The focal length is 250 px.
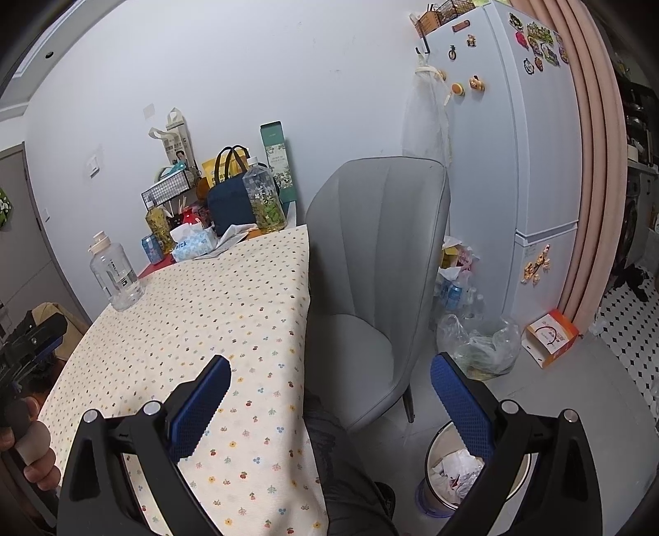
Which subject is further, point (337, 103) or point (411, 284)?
point (337, 103)

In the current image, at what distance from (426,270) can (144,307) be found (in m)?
0.65

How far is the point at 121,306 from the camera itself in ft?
1.74

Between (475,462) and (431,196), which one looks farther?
(475,462)

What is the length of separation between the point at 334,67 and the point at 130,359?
121.6cm

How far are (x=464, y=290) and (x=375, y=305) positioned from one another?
1.679ft

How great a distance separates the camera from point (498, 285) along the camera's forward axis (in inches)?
35.34

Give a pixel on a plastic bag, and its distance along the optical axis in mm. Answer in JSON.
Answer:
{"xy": [477, 347], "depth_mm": 823}

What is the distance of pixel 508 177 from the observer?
0.65 m

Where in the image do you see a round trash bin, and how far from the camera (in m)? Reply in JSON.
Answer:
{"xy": [453, 471], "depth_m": 0.484}

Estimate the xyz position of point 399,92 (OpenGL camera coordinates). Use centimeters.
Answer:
(31.2, 84.7, -85.9)

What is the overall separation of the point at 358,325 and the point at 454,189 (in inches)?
31.68

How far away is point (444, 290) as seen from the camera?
100.2cm

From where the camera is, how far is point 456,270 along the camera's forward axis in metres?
0.98

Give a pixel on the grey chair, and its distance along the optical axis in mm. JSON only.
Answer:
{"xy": [378, 264], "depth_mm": 633}

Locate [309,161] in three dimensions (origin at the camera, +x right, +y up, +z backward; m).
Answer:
(-0.088, 0.528, -1.013)

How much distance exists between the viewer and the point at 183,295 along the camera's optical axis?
1.684 feet

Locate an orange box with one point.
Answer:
(551, 335)

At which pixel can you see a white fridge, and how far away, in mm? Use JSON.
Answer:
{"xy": [510, 165], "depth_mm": 621}

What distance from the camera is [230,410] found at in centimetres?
24.5

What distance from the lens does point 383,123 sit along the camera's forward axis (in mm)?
943

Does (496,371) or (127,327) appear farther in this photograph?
(496,371)
